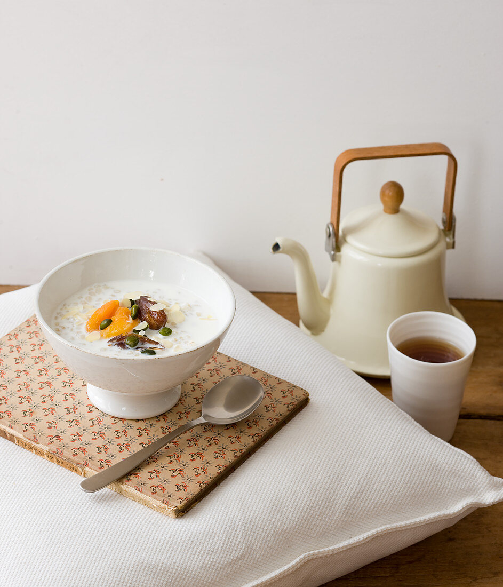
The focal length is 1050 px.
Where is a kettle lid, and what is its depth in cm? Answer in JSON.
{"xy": [390, 227], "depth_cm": 96.9}
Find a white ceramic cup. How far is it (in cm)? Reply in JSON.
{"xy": [431, 379], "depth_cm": 87.8}
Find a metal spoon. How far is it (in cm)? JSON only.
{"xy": [214, 412], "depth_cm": 84.1}
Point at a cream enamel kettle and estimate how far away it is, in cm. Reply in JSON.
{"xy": [375, 266], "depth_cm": 96.3}
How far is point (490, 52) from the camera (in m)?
0.985
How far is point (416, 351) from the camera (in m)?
0.929
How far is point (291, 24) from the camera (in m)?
0.985
